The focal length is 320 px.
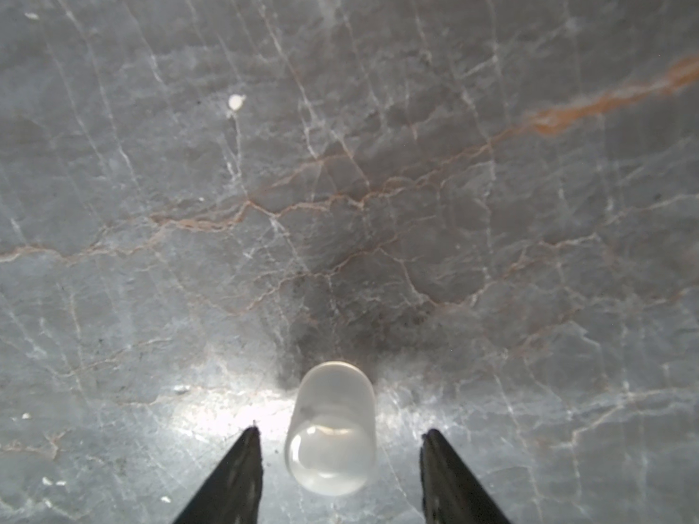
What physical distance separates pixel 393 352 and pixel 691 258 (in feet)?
0.29

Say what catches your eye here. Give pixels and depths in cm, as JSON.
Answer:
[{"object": "translucent cap", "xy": [333, 404], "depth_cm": 8.6}]

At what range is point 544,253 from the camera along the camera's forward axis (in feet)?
0.31

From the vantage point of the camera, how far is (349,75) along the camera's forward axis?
8.6cm

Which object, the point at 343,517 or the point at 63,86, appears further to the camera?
the point at 343,517

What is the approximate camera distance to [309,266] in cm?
9.8

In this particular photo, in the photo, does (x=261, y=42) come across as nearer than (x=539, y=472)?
Yes

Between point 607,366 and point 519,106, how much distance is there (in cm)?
8.0

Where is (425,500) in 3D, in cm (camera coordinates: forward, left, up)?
(9.2, -2.2, -6.4)

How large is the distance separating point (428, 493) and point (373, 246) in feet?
0.22

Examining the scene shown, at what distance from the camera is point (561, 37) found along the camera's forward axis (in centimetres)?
8.2

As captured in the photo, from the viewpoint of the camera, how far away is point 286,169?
92mm

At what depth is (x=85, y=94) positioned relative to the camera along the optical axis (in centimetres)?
8.9

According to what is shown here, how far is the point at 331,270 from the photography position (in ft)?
0.32

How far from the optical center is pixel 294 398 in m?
0.11

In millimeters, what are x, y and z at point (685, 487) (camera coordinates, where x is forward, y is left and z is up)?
(112, -115, -72)

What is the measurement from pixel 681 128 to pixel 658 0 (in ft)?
0.10

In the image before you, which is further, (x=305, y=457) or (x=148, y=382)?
(x=148, y=382)
